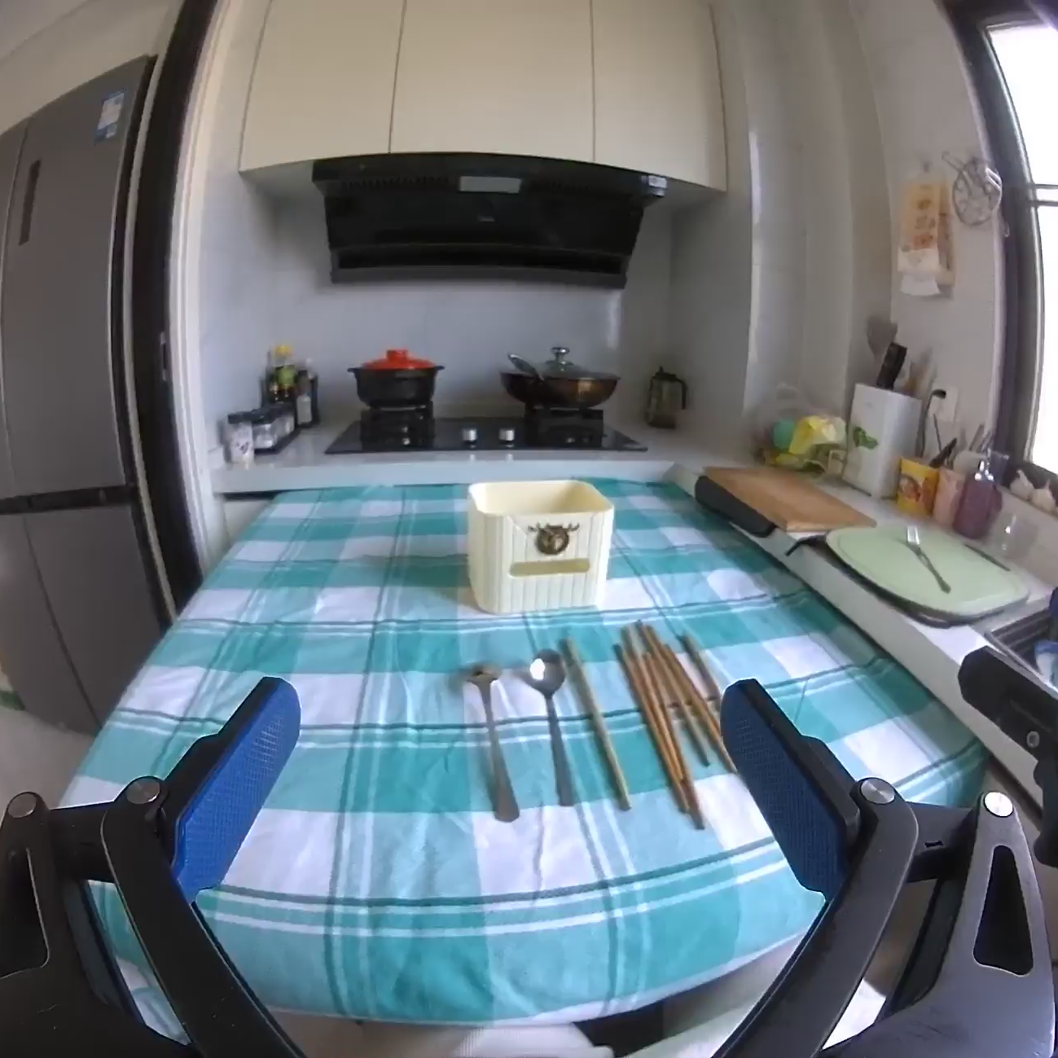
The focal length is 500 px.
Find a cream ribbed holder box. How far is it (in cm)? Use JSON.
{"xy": [536, 538], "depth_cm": 56.8}
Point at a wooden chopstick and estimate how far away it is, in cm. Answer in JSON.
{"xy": [568, 645], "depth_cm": 53.3}
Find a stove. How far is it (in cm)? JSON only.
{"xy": [382, 428], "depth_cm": 121.4}
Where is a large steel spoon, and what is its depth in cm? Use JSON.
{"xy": [481, 674], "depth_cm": 48.4}
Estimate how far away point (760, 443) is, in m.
1.17
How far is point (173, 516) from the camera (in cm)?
90.9
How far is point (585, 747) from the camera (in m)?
0.40
